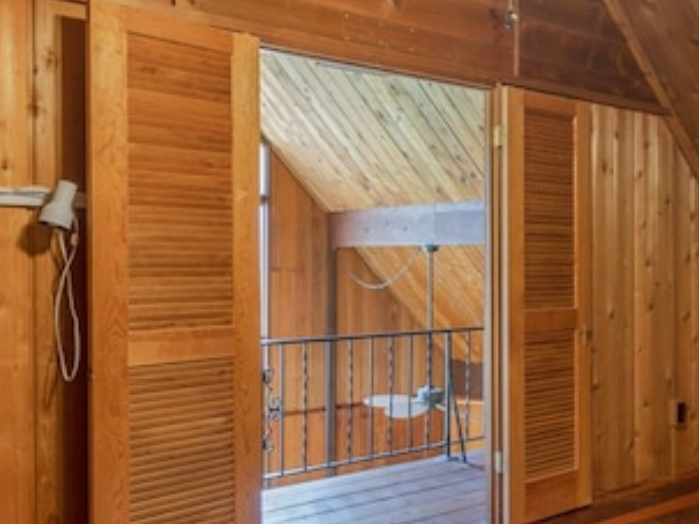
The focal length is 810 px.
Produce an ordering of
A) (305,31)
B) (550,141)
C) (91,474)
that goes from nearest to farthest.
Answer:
(91,474) < (305,31) < (550,141)

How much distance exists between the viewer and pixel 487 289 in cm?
340

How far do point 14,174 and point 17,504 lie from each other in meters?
0.95

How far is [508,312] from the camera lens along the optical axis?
3318 millimetres

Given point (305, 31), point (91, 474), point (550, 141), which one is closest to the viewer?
point (91, 474)

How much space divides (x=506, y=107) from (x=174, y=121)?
4.75 ft

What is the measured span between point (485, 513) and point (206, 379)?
162cm

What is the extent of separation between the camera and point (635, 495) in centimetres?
376

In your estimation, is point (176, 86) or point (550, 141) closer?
point (176, 86)

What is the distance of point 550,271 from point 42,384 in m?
2.08

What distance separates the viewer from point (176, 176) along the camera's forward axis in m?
2.55

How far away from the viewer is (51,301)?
2436mm

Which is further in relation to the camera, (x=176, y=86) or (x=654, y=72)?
(x=654, y=72)

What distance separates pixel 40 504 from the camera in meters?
2.42

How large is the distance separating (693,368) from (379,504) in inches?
71.8

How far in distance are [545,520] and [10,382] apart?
2242mm

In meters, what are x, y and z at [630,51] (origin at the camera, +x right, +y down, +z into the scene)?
(1.37, -1.02, 3.85)

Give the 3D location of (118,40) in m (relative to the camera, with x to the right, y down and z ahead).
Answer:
(-0.66, -0.64, 2.42)

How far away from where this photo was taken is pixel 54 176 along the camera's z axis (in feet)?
8.01

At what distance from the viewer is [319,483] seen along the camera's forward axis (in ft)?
13.4

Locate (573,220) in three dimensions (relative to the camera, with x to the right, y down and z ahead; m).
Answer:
(1.00, -0.18, 3.53)

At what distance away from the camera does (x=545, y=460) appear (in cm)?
346
